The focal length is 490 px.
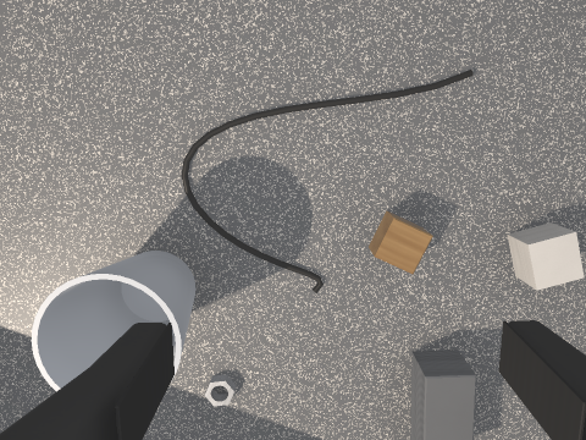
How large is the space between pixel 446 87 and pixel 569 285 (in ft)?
0.572

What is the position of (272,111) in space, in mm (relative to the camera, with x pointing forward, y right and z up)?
(330, -13, 73)

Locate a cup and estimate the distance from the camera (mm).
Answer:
[110, 312], 336 mm

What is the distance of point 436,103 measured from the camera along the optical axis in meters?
0.333

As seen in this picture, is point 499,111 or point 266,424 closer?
point 499,111

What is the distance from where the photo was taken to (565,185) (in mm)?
342

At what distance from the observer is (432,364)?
0.344 meters

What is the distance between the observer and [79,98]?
1.097 feet

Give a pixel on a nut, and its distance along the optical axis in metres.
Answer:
(216, 396), 0.369 metres

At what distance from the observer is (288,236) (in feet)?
1.151

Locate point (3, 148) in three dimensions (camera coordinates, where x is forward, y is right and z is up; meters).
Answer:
(0.341, -0.197, 0.049)

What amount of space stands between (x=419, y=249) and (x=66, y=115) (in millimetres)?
254

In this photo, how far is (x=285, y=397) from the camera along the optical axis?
37.4cm

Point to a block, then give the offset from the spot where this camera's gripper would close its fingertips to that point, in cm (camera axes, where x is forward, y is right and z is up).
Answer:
(442, 396), offset (22.5, 9.3, -9.3)

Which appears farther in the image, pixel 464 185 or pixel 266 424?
pixel 266 424

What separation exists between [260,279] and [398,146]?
5.40 inches

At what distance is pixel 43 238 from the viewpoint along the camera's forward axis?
0.352 metres

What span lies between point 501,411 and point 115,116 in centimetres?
36.0

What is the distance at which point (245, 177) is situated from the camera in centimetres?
34.3

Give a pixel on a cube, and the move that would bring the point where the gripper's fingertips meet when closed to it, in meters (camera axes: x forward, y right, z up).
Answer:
(399, 242), offset (0.217, 0.061, 0.012)
